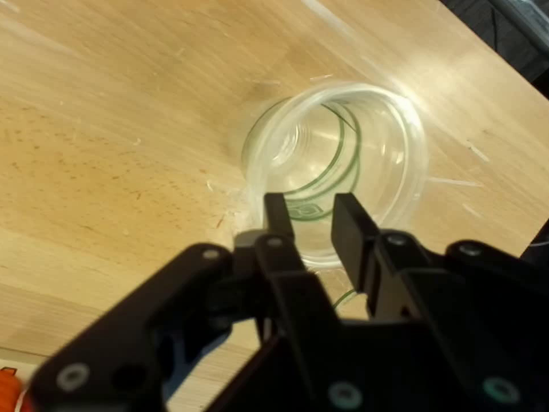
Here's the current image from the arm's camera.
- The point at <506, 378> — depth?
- 7.5 centimeters
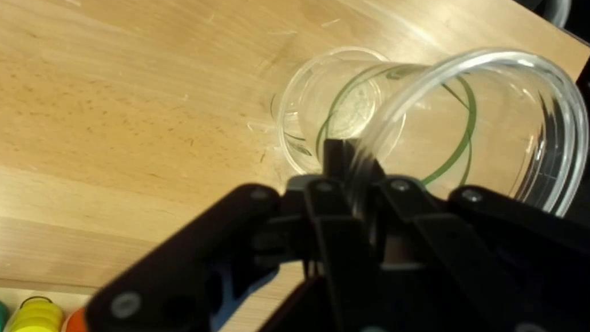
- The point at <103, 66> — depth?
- 31.3 centimeters
